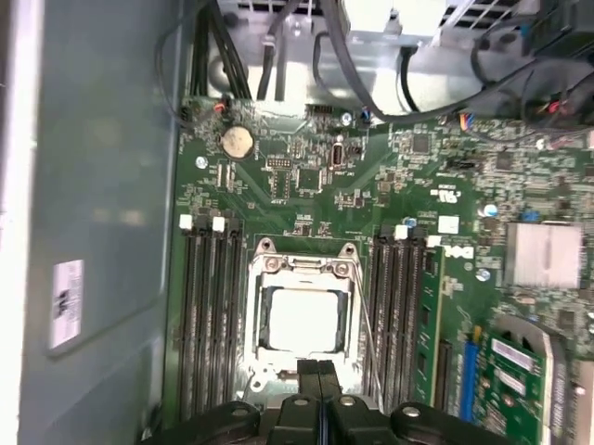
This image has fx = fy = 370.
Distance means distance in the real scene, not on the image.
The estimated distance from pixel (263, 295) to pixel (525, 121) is 0.211 m.
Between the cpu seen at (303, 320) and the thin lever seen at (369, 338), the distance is 0.047 m.
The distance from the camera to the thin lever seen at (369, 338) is 0.245 m.
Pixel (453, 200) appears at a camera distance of 0.249 m.
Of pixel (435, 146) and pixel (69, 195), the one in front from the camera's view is pixel (69, 195).
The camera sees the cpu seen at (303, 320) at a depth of 0.239 m.
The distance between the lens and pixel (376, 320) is 0.245 m.
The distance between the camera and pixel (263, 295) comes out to 0.243 m.
